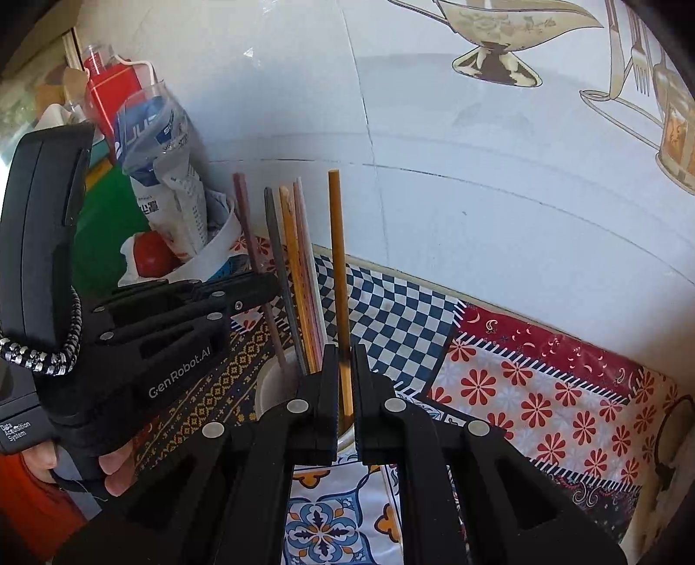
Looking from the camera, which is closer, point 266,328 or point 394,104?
point 394,104

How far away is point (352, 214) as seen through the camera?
0.28 metres

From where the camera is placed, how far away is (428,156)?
0.580 ft

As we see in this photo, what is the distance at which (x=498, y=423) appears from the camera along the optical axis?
20.6 centimetres

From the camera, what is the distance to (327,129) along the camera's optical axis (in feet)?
0.68

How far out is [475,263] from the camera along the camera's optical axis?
224 mm

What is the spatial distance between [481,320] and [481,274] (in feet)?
0.18

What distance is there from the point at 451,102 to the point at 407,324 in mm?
233

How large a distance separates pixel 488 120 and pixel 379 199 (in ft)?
0.42

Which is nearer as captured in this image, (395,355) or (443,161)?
(443,161)

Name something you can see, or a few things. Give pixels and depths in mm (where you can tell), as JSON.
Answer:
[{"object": "patterned cloth", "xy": [543, 391], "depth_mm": 208}, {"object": "light brown chopstick", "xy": [338, 261]}]

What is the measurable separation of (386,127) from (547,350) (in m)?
0.26

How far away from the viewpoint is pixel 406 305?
30.7 centimetres

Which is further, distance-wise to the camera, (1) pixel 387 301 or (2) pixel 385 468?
(1) pixel 387 301

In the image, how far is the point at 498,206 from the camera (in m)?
0.17

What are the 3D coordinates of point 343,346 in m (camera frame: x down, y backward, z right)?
(0.027, -0.120, 0.002)

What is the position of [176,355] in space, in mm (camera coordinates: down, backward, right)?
(23, -76, -55)

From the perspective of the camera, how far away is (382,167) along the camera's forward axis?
209mm
